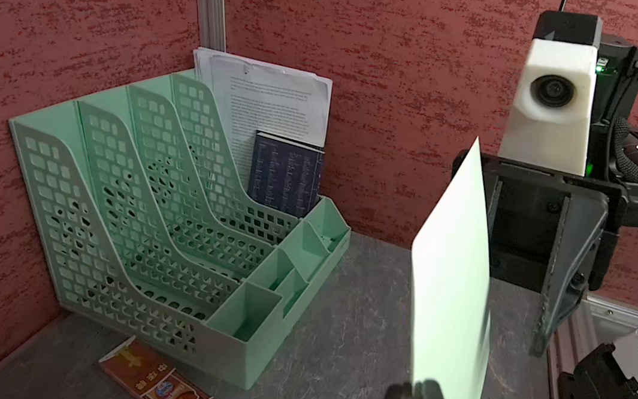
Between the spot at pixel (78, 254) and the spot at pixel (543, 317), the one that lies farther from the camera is the spot at pixel (78, 254).
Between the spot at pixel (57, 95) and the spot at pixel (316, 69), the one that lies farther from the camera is the spot at pixel (316, 69).
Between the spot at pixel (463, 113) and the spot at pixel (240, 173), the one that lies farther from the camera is the spot at pixel (240, 173).
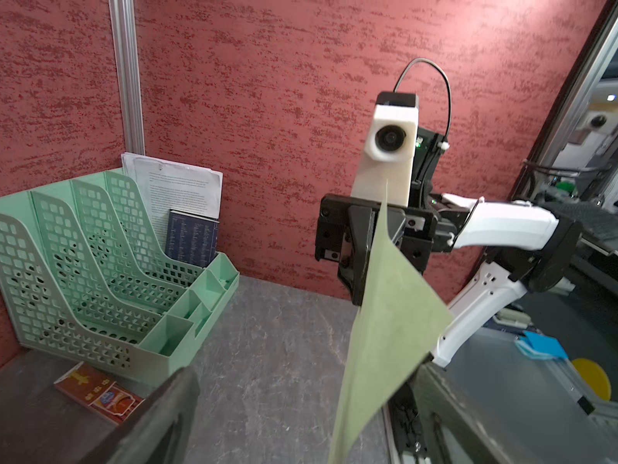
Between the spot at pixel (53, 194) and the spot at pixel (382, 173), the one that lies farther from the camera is the spot at pixel (53, 194).
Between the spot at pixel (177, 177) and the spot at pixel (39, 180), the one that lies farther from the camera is the spot at pixel (177, 177).
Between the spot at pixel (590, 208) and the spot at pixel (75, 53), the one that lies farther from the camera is the spot at pixel (590, 208).
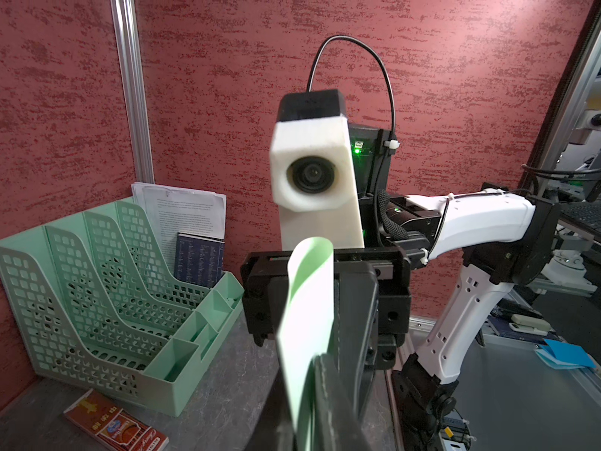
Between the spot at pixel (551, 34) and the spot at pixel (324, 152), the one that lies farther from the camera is the spot at pixel (551, 34).
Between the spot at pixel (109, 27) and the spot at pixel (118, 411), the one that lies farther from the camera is the spot at pixel (109, 27).
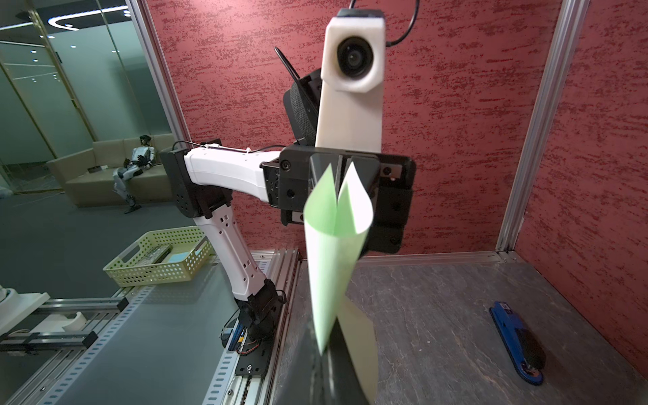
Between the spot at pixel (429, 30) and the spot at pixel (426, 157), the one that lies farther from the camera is the spot at pixel (426, 157).
